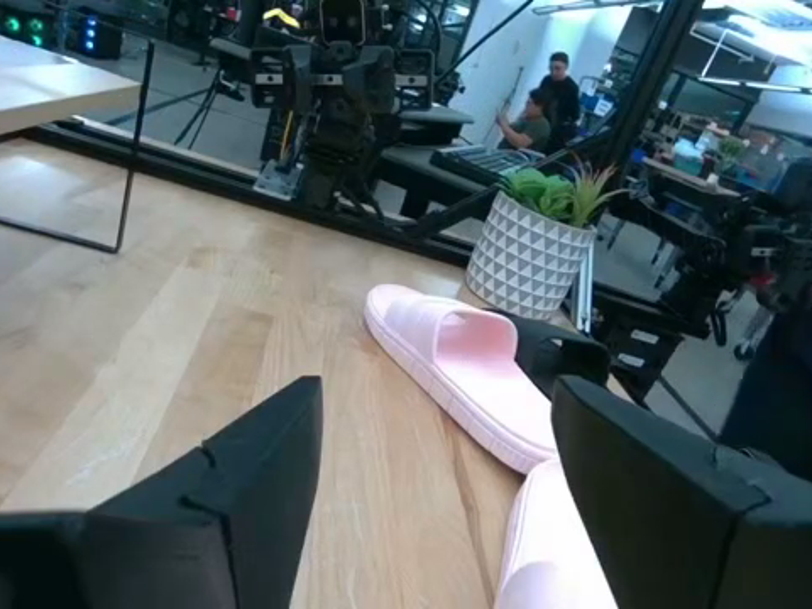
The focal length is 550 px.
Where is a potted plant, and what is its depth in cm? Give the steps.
Location: (528, 256)
Opposite edges: (493, 206), (587, 253)
Size in pixels = √((587 − 493)² + (253 − 206)²) = 105 px
Physical size ≈ 12.4 cm
Depth = focal length × physical size ÷ size in pixels = 550 × 12.4 ÷ 105 = 65.0 cm
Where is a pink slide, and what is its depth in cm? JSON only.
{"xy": [449, 340], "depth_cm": 45.0}
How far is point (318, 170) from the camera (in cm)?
69.7
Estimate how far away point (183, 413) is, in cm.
31.4
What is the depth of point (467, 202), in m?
0.763
